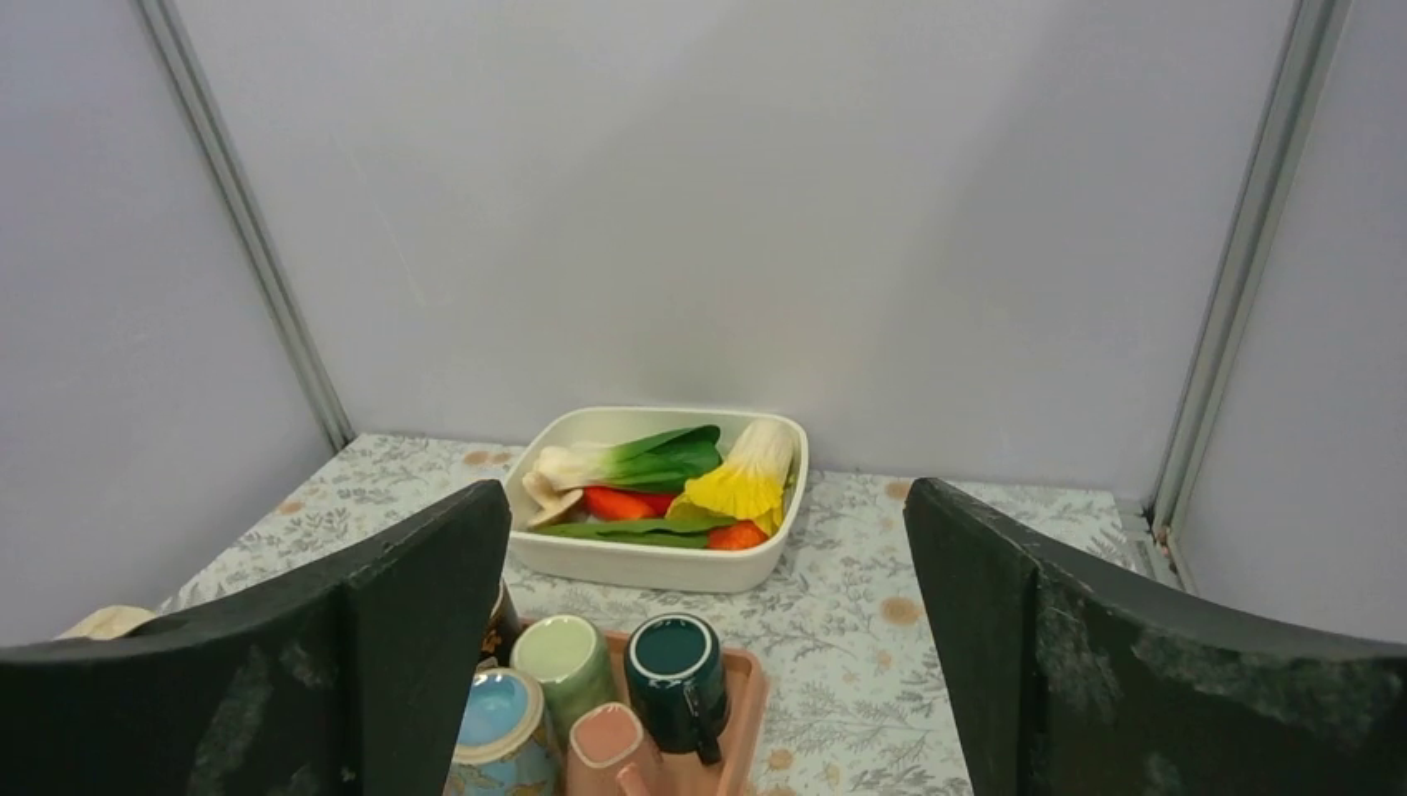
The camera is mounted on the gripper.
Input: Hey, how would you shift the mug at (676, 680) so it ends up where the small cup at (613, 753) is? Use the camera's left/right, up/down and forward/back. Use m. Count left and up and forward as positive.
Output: [+0.042, -0.026, -0.068]
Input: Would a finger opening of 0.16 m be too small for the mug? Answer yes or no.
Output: No
